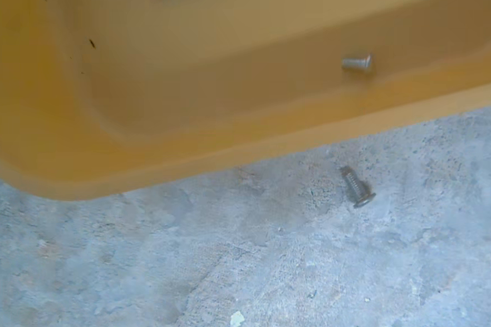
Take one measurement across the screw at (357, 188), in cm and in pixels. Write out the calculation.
Real size ≈ 1.9 cm
Endpoints: (344, 166), (366, 203)
Apparent size = √((366 − 344)² + (203 − 166)²) = 43 px
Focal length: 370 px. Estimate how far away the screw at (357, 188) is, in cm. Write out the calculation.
Distance = focal length × real size / apparent size = 370 × 1.9 / 43 = 16.3 cm
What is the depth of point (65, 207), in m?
0.197
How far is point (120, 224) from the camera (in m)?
0.194
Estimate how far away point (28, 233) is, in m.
0.202
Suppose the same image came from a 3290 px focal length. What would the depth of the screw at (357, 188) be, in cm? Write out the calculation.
Distance = focal length × real size / apparent size = 3290 × 1.9 / 43 = 145.4 cm
